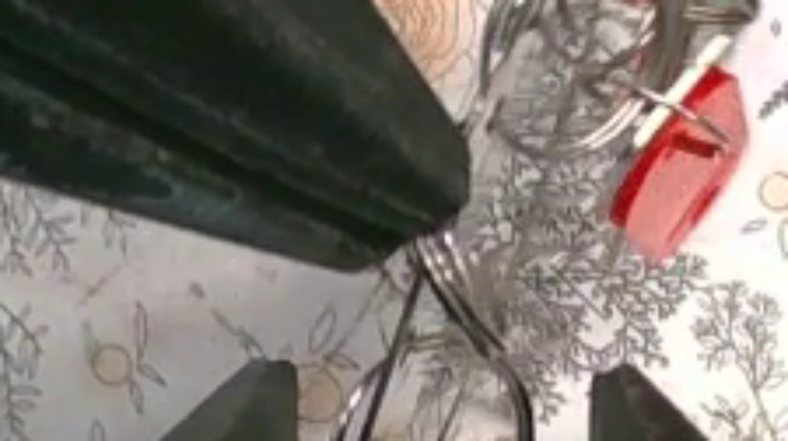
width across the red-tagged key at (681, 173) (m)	0.018
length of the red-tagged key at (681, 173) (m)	0.036
